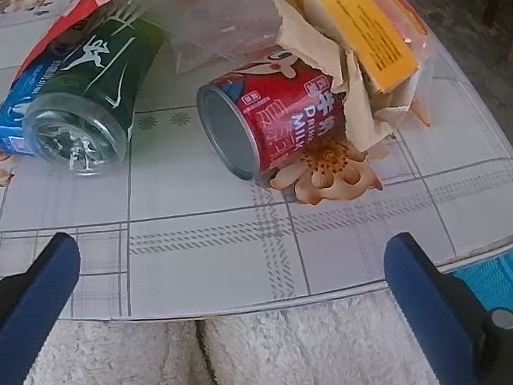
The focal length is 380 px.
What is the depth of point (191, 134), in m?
0.275
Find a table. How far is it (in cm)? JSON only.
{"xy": [166, 238], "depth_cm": 22.0}
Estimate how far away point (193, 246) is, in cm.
21.6
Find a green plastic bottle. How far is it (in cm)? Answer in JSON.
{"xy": [93, 96], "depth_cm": 21.4}
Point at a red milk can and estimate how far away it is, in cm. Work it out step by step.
Pixel: (277, 115)
Endpoints: (245, 66), (297, 156)
Apparent size = sqrt((297 - 245)^2 + (156 - 66)^2) = 104 px
Actual size ≈ 6.2 cm
Depth = focal length * actual size / apparent size = 380 * 6.2 / 104 = 22.7 cm
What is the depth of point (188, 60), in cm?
32.0
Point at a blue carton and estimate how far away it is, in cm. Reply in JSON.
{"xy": [13, 115], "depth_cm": 25.0}
